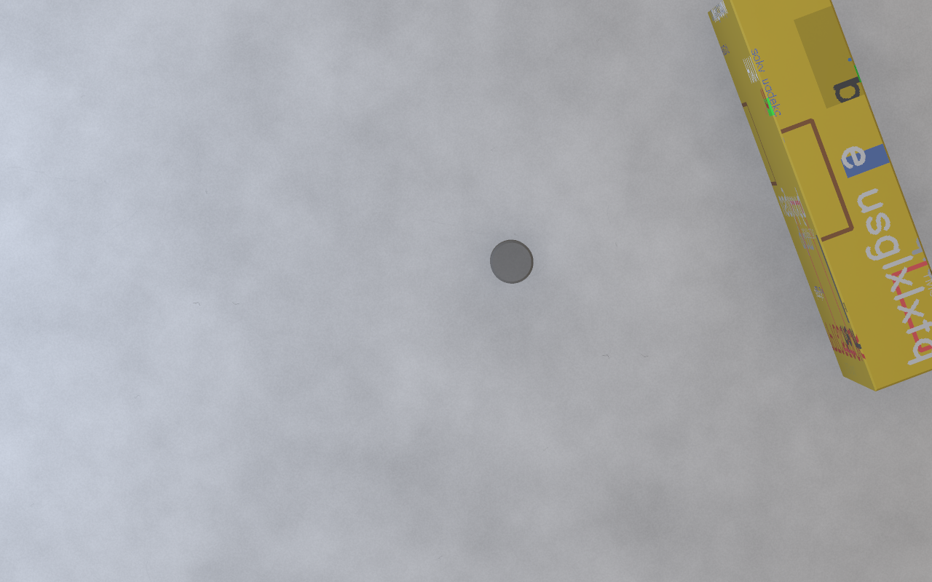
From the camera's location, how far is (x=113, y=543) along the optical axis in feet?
3.963

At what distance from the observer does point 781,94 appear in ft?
3.617

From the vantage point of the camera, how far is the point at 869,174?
3.620 feet

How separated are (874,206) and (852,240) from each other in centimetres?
1.7

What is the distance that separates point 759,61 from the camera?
110.2 cm

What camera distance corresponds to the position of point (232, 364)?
1205mm

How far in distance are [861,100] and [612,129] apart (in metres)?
0.139

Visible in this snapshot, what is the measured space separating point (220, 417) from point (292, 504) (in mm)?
51

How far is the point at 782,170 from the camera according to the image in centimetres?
114.2

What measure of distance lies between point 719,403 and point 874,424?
0.234ft

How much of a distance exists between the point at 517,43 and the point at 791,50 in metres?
0.149

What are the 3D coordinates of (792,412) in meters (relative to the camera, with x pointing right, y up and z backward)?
(0.148, -0.055, -1.205)

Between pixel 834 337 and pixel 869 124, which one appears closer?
pixel 869 124

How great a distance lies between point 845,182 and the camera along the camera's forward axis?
43.45 inches

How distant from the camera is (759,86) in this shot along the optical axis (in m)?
1.111

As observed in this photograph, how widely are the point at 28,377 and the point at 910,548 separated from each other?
1.340ft

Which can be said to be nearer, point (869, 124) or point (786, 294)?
point (869, 124)

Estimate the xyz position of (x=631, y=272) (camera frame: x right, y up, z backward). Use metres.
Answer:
(0.075, 0.008, -1.203)

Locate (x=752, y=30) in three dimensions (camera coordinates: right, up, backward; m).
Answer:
(0.119, 0.108, -1.102)

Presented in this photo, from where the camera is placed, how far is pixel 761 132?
1.164 metres
